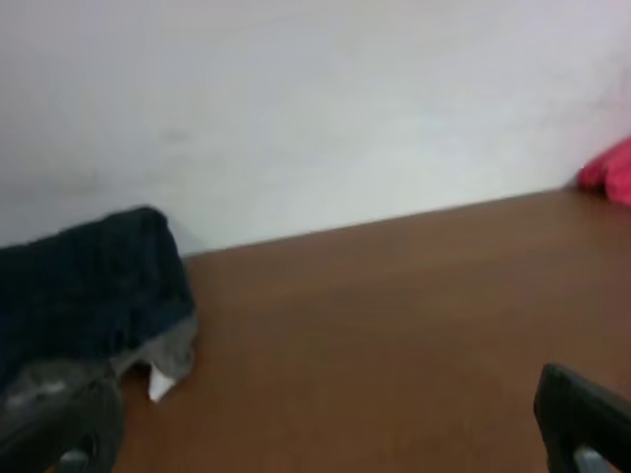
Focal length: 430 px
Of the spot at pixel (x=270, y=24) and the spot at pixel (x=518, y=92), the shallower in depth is the spot at pixel (x=270, y=24).
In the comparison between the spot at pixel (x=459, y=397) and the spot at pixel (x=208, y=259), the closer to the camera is the spot at pixel (x=459, y=397).
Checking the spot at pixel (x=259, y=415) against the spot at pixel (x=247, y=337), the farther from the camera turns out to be the spot at pixel (x=247, y=337).
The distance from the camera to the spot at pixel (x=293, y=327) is 17.9 inches.
